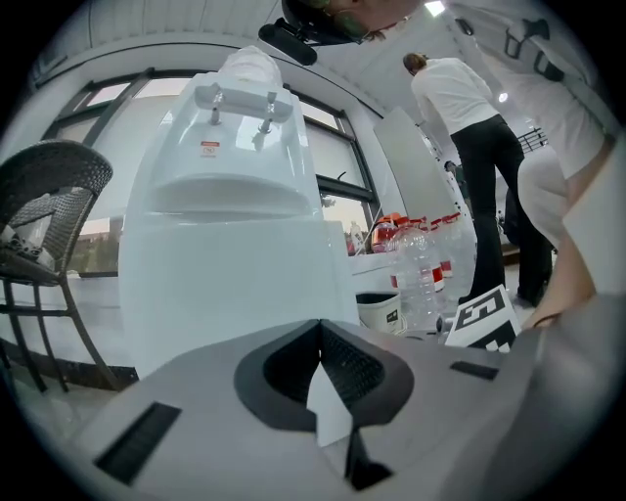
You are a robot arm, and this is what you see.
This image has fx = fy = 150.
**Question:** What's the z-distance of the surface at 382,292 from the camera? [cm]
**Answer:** 58.0 cm

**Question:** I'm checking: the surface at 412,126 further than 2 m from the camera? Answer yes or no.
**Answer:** no

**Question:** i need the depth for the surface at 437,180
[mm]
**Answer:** 968 mm

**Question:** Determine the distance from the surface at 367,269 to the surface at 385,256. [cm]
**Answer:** 21.0 cm

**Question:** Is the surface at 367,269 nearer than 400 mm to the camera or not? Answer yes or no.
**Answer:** no

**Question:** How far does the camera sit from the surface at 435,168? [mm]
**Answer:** 963 mm

